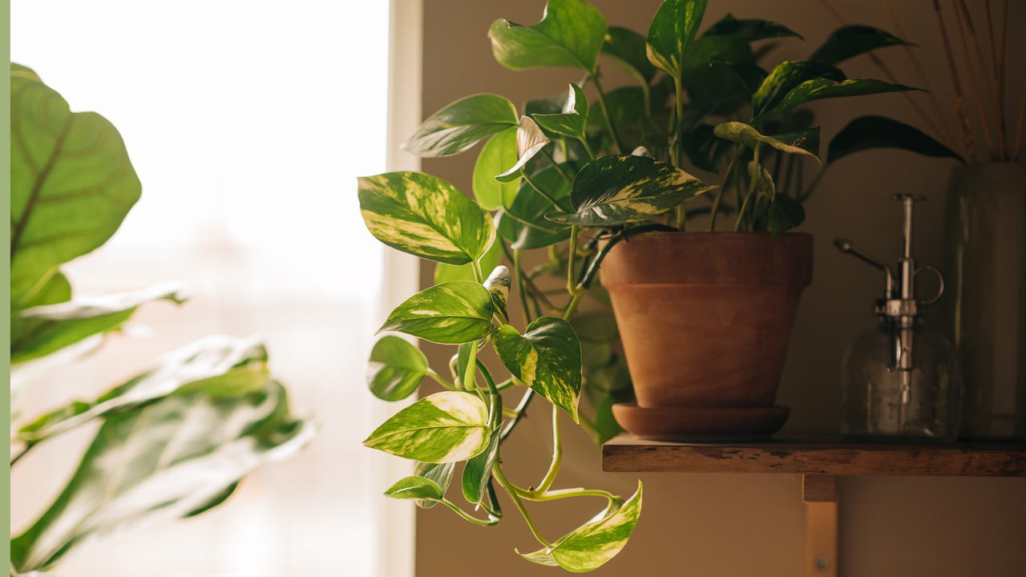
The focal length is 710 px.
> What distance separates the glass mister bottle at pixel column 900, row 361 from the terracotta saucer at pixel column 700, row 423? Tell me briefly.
Estimated: 16.9 cm.
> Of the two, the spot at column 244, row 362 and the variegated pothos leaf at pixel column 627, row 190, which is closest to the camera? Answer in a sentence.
The variegated pothos leaf at pixel column 627, row 190 is closer to the camera.
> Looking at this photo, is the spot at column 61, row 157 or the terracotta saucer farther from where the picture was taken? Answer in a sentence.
The spot at column 61, row 157 is farther.
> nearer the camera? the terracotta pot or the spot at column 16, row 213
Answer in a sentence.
That would be the terracotta pot.
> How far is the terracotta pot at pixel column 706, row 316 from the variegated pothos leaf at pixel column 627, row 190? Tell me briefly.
Just about 14.2 cm.
